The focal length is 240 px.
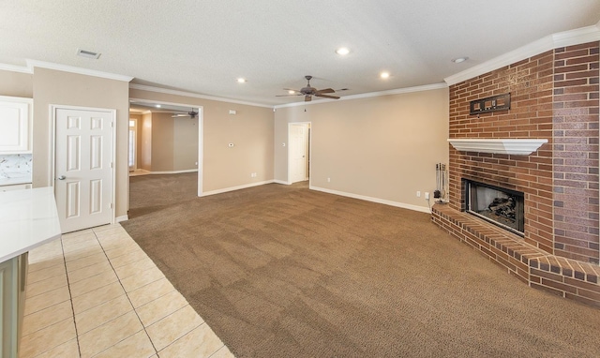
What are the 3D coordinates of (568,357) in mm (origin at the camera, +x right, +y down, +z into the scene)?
(1792, 1192, 1618)

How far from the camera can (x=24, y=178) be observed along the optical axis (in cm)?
372

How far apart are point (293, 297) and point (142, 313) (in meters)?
1.29

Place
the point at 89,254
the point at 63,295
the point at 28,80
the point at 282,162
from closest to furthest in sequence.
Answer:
the point at 63,295 < the point at 89,254 < the point at 28,80 < the point at 282,162

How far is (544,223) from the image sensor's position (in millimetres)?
2645

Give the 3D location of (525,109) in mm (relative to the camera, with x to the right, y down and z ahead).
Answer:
(2688, -833, 2891)

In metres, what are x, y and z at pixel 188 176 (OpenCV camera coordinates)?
(-4.47, -0.09, 9.77)

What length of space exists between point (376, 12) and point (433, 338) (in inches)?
107

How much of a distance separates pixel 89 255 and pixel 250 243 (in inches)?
79.4

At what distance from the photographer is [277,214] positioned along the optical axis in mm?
4781

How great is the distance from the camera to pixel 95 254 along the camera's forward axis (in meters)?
3.12

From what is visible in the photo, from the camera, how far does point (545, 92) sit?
266cm

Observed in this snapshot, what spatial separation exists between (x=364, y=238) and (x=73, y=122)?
16.0 feet

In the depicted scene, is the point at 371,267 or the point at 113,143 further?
the point at 113,143

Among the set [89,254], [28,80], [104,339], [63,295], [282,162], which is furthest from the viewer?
[282,162]

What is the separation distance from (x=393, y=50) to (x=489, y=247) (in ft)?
8.97

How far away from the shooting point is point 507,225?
3.24 meters

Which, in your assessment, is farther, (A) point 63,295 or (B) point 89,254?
(B) point 89,254

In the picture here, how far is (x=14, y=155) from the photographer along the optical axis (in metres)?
3.70

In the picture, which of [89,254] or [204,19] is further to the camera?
[89,254]

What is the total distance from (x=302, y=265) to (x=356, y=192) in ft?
12.1

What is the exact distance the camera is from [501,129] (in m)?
3.23

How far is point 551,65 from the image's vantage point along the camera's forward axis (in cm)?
261
